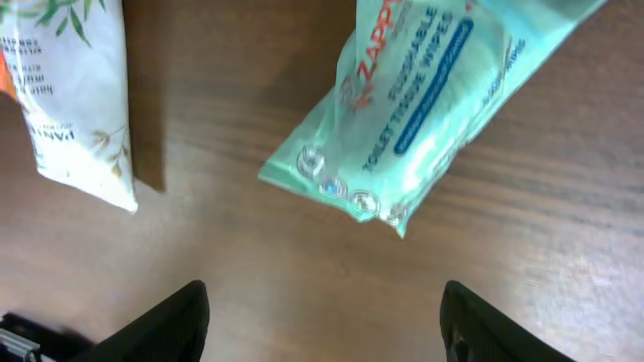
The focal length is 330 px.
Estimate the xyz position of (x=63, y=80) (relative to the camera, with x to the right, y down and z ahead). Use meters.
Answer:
(-0.133, -0.052, 0.169)

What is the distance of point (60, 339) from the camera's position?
1.444 ft

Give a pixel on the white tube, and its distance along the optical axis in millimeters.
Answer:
(76, 91), 175 millimeters

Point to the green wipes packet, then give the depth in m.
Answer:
[433, 111], 0.113 m

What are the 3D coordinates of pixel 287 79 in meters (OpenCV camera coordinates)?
(-0.016, -0.051, 0.167)

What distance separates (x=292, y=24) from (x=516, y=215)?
0.143 meters

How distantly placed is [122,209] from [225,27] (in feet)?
0.593

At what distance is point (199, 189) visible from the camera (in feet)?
0.734

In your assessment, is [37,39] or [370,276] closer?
[37,39]

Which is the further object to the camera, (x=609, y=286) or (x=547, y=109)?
(x=609, y=286)

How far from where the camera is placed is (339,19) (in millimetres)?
146

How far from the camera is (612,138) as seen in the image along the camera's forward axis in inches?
5.22

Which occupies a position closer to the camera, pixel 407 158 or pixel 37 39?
pixel 407 158

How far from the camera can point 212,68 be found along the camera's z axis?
0.588 feet

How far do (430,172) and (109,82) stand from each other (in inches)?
7.08

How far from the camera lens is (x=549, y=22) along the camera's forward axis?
0.327 ft

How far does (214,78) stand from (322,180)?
9.4 cm

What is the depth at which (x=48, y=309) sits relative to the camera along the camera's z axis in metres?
0.407

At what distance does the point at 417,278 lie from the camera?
0.645 feet
